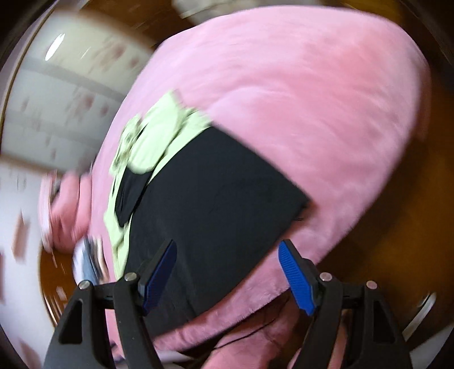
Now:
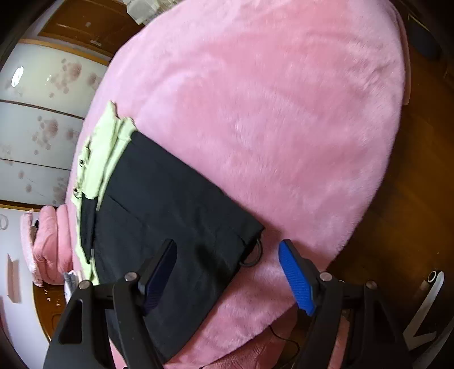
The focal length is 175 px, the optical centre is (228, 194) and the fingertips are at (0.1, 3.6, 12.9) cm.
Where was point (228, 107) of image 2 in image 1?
[294, 125]
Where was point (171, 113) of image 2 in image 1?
[249, 118]
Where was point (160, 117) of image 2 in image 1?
[239, 118]
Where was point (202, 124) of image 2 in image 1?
[275, 132]
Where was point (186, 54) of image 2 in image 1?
[259, 74]
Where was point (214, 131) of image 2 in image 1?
[284, 139]
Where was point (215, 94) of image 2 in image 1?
[285, 114]
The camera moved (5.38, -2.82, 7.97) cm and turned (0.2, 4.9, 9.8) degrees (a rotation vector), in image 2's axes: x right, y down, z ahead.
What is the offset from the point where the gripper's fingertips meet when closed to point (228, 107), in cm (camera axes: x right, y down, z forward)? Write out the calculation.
Match in image 1: (294, 125)
Lens distortion: too large to triangulate
Depth by eye ≈ 13.7 cm
Right of the camera ≈ 0.0 cm
Down from the camera ≈ -7.5 cm
From the fingertips = (right, down, depth) − fingertips = (0.0, -7.5, 13.7) − (0.1, 3.6, 12.9) = (-0.1, -11.1, 0.8) cm
Between the fingers? no
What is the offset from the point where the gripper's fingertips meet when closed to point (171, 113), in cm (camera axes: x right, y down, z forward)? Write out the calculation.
Match in image 1: (249, 118)
Lens distortion: too large to triangulate
Depth by eye ≈ 17.6 cm
Right of the camera ≈ -6.5 cm
Down from the camera ≈ -9.2 cm
From the fingertips = (right, down, depth) − fingertips = (-6.5, -9.2, 17.6) − (0.1, 3.6, 12.9) = (-6.6, -12.8, 4.7) cm
Between the fingers? no
